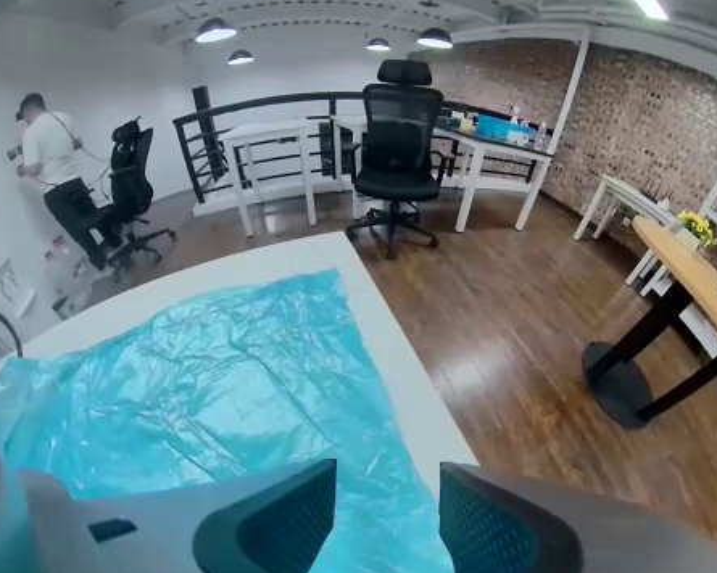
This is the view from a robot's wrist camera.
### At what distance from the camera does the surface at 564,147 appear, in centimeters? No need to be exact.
About 251 centimeters.

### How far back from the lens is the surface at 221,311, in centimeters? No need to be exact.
About 20 centimeters.

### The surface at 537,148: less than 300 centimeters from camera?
Yes.

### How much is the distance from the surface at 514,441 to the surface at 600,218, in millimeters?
About 3156 millimeters.

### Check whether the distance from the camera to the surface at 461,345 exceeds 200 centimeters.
No.

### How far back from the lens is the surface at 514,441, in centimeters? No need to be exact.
About 70 centimeters.

